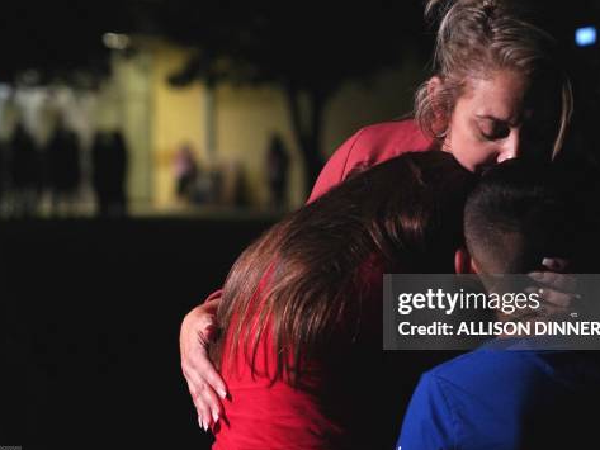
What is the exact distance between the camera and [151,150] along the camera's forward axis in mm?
32173

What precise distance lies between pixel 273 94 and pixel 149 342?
21608 mm

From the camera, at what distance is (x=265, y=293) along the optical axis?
6.26 ft

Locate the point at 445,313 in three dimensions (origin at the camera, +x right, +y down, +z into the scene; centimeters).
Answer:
(29, 18, 202)

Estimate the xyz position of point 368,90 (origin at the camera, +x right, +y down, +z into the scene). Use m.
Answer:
(1.55, -3.03, 22.80)

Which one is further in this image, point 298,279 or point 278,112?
point 278,112

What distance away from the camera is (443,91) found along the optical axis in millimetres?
2570

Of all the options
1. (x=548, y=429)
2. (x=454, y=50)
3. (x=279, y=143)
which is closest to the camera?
(x=548, y=429)

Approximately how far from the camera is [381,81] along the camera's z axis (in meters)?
26.6

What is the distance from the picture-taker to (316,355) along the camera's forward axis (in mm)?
1829

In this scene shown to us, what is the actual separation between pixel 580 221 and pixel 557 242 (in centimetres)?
5

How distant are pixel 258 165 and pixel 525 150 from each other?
2818 cm

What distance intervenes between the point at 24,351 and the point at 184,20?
16.5m

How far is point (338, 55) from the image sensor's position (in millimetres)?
18104

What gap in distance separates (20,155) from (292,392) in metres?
18.6

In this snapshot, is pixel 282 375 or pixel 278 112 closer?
pixel 282 375

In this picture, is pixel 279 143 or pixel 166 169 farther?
pixel 166 169

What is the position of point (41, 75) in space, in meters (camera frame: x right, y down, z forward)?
(-4.89, -2.83, 19.18)

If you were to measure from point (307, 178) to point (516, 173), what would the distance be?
1721 cm

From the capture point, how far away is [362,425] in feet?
6.19

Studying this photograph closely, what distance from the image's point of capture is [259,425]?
1.88m

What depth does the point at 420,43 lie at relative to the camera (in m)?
17.5

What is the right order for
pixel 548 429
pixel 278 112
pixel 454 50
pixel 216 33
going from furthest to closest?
1. pixel 278 112
2. pixel 216 33
3. pixel 454 50
4. pixel 548 429
